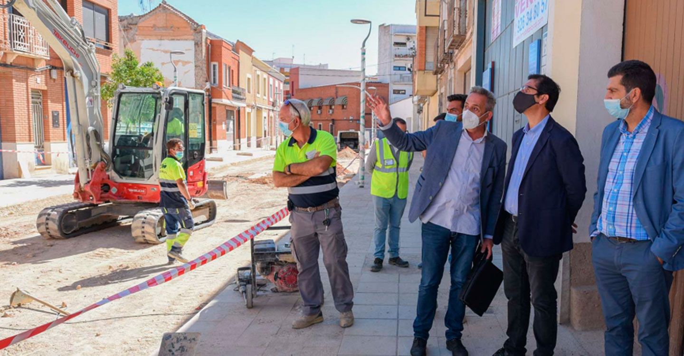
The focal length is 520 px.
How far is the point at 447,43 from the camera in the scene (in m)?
14.0

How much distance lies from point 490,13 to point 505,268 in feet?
22.1

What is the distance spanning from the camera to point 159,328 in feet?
16.8

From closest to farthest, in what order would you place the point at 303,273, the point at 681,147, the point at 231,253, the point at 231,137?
the point at 681,147 → the point at 303,273 → the point at 231,253 → the point at 231,137

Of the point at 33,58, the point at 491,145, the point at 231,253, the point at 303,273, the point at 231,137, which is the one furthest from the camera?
the point at 231,137

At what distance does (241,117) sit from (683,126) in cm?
4091

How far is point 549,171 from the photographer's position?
11.1 feet

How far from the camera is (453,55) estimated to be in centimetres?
1523

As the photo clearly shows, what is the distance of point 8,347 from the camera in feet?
15.4

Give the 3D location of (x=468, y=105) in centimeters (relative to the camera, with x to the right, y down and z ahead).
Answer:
(93, -54, 382)

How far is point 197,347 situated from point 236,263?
3.32 meters

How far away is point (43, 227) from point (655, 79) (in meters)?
9.33

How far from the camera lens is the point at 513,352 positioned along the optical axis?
3.78m

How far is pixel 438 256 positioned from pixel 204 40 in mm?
32856

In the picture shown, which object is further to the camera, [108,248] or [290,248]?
[108,248]

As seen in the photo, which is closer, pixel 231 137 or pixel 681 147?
pixel 681 147

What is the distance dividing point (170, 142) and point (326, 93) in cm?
6065

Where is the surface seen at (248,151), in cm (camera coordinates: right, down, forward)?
(-706, -199, 3912)

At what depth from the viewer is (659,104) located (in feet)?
11.9

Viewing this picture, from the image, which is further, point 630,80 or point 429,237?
point 429,237

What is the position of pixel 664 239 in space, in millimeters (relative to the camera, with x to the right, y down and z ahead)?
(1720, 328, 2756)

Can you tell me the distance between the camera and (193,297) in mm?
6070

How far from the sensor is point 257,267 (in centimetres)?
538
